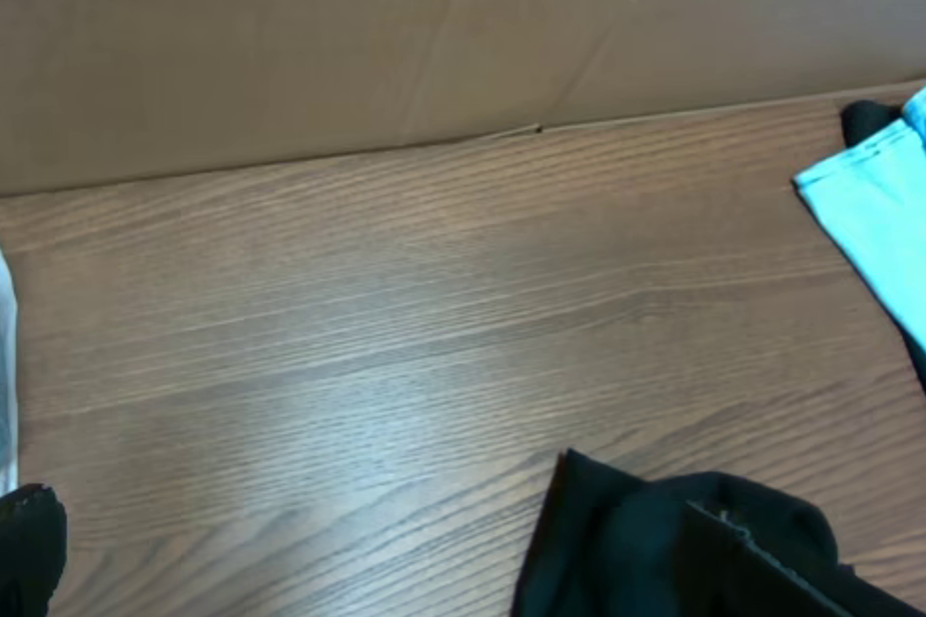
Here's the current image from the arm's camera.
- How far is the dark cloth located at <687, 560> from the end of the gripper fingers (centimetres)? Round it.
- It's 5 centimetres.
